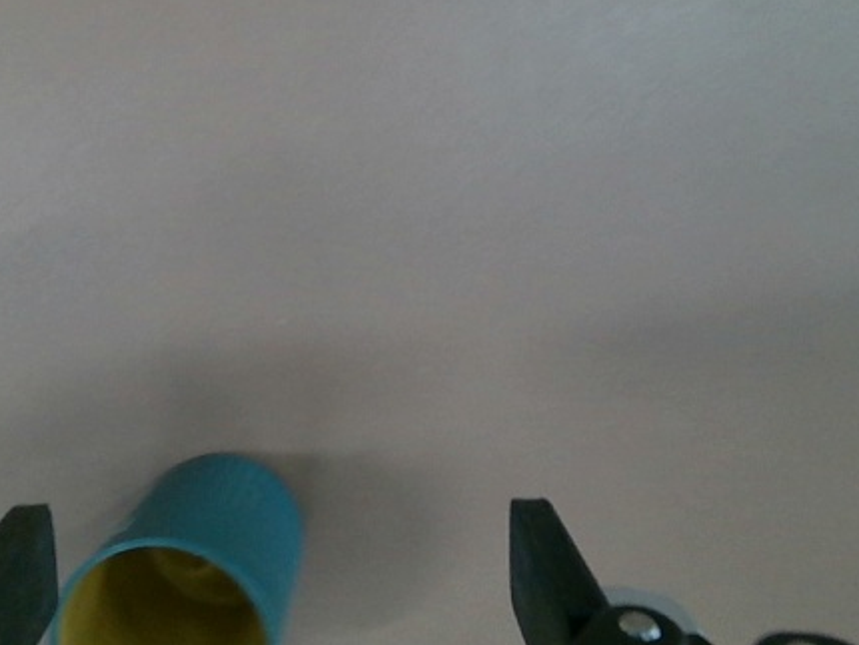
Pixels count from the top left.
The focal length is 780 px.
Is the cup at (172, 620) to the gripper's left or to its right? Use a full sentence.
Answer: To bring the tool in line with the cup at (172, 620), nudge it left.
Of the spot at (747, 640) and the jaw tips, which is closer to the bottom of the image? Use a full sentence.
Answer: The spot at (747, 640) is nearer the bottom of the image than the jaw tips.
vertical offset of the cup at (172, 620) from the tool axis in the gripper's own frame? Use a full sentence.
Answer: The gripper's vertical error to the cup at (172, 620), expressed in its own frame, is 0.120 m down.
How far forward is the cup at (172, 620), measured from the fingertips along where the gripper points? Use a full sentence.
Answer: The approach depth from the fingertips to the cup at (172, 620) is about 0.147 m.
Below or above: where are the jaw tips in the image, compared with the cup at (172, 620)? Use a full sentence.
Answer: In the image, the jaw tips are above the cup at (172, 620).
